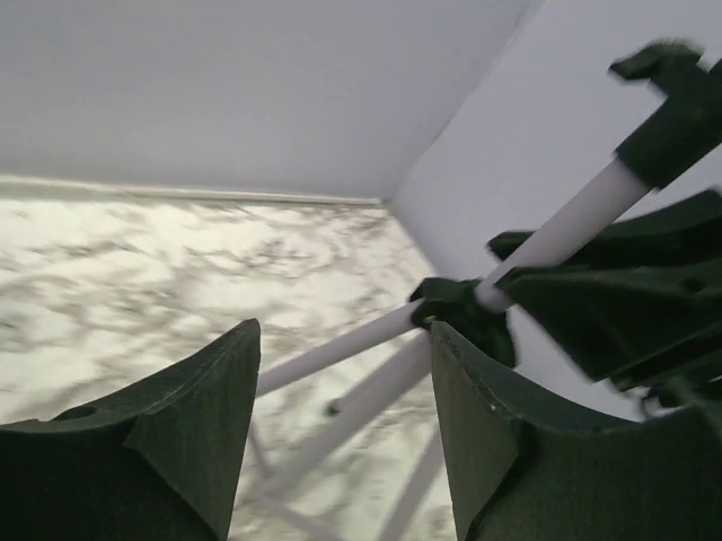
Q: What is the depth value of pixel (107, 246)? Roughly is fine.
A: 49 centimeters
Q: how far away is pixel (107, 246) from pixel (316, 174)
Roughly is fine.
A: 37 centimeters
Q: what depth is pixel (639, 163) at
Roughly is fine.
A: 16 centimeters
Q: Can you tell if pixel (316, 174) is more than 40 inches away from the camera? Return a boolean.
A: false
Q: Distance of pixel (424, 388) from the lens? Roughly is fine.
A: 62 centimeters
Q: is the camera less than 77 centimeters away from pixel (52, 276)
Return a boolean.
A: true
